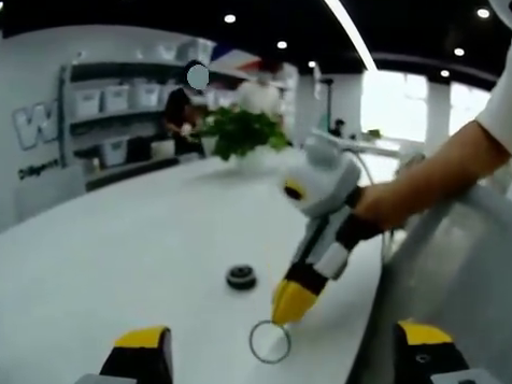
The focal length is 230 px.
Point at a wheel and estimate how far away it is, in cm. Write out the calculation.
Pixel: (240, 276)
Edge pixels: (226, 277), (255, 277)
Span in pixels = 255 − 226 = 29 px
Physical span ≈ 4.0 cm
Depth = focal length × physical span / span in pixels = 230 × 4.0 / 29 = 31.7 cm
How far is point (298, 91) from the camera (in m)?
4.87
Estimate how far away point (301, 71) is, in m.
4.64
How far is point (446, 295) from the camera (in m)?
0.19
